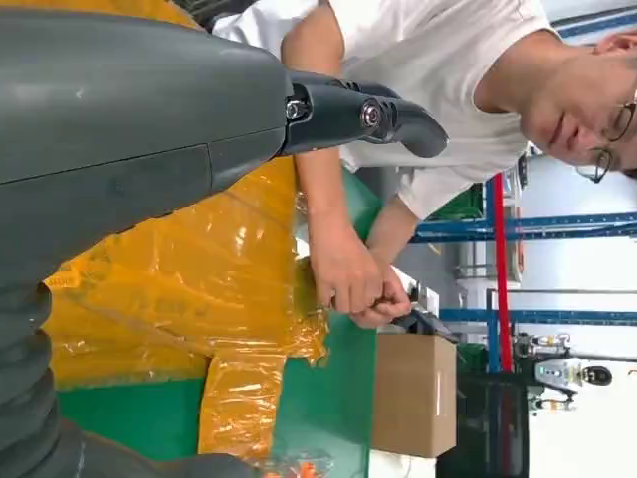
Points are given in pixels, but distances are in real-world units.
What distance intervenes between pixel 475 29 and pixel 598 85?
15.6 centimetres

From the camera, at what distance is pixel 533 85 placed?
0.487 metres

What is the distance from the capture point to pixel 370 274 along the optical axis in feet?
1.707

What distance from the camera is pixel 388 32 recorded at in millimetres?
514

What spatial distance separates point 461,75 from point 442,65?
2.9 centimetres

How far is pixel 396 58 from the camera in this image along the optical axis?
1.837 feet

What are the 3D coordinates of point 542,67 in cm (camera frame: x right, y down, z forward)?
(26.0, -19.9, 47.9)

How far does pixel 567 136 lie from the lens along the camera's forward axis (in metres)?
0.478

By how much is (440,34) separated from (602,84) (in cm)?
19.5

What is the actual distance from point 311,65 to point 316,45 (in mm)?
23

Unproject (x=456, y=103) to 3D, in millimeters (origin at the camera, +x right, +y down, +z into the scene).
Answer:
(185, -182, 561)

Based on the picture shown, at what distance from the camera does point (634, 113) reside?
42.9cm

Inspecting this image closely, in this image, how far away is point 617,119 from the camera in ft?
1.440

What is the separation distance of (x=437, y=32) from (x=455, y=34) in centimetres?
2.2

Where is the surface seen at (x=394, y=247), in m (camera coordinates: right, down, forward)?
(0.132, 0.015, 0.730)

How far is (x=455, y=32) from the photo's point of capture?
0.514 m

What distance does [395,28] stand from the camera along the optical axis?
511 mm
